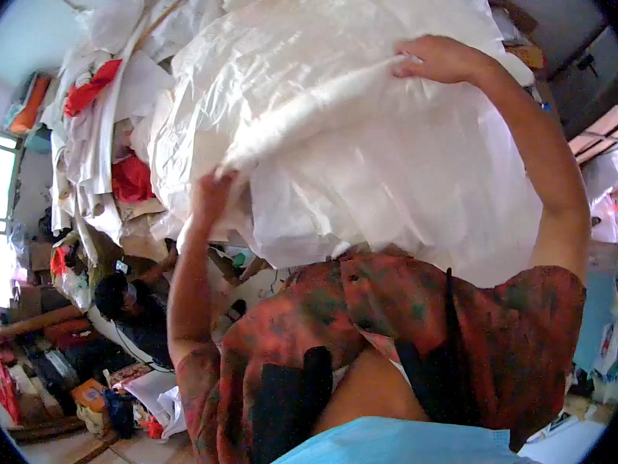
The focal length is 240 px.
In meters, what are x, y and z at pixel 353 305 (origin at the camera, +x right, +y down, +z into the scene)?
(0.050, 0.083, 0.259)

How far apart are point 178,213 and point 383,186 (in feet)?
1.601

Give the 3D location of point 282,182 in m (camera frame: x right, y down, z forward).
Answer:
(-0.045, -0.085, 0.406)

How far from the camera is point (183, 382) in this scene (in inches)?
10.38

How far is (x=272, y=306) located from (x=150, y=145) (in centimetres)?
49.3

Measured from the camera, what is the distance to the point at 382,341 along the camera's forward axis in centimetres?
19.8

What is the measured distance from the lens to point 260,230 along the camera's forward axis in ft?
1.440

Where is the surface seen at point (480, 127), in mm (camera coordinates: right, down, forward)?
(331, -196, 336)

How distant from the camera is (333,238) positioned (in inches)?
15.97

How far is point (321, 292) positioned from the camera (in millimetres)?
296

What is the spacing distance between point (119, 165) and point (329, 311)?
79.2 cm

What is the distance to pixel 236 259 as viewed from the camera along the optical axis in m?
1.168

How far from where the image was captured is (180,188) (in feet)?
1.577

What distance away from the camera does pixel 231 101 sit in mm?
340

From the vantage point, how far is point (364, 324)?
0.229 metres
